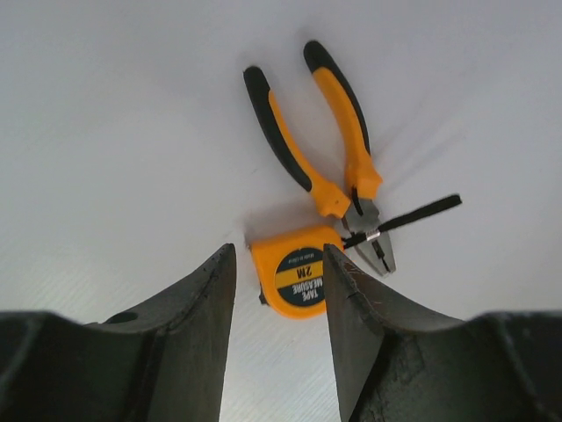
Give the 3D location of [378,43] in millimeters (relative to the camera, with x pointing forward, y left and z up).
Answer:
(233, -65, 115)

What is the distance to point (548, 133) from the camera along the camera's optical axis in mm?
273

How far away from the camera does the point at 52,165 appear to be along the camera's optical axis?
7.83 inches

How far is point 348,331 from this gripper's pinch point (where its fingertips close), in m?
0.062

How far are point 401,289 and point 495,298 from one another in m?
0.090

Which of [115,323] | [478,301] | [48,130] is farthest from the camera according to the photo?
[478,301]

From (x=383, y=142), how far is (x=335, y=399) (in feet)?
0.644

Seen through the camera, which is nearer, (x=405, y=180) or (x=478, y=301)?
(x=405, y=180)

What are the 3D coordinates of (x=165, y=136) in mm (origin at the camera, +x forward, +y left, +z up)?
(211, 73, 46)

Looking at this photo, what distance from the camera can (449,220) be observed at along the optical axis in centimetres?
26.3

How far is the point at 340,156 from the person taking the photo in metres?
0.237

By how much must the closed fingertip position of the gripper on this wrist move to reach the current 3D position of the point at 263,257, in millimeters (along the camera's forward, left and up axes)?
(64, 10, -10)

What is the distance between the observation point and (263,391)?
247 millimetres

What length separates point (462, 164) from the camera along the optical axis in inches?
10.19

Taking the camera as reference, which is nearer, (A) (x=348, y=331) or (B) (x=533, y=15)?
(A) (x=348, y=331)

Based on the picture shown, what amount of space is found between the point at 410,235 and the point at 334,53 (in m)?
0.141

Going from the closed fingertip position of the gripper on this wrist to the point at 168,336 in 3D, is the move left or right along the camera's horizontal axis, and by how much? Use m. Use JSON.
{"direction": "left", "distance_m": 0.019}

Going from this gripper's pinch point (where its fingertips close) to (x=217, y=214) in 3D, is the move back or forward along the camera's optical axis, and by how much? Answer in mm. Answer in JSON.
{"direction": "forward", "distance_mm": 74}

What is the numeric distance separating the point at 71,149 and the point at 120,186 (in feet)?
0.112

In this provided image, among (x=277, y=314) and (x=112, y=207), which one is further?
(x=277, y=314)

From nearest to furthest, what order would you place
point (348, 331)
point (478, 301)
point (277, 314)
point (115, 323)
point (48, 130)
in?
point (115, 323) < point (348, 331) < point (48, 130) < point (277, 314) < point (478, 301)

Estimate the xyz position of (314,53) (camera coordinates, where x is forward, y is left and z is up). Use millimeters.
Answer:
(213, -20, 99)

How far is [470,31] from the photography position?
0.808 ft

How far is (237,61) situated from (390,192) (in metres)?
0.138

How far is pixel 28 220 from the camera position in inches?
7.87

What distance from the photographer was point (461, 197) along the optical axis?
26.3 centimetres

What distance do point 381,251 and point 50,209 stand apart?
21.1 cm
